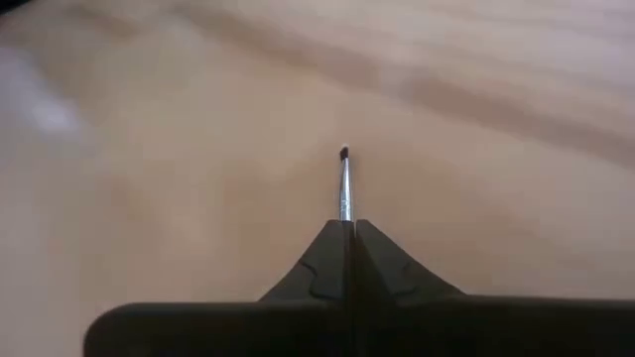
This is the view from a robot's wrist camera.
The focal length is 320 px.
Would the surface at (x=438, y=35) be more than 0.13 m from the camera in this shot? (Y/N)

Y

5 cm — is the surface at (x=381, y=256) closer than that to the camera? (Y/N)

N

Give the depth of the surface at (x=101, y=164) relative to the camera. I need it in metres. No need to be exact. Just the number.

0.18

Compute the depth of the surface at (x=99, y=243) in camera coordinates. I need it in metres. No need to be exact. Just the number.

0.15

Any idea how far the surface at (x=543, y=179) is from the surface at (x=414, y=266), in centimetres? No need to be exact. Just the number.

8

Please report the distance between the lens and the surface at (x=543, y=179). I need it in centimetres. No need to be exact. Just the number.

12

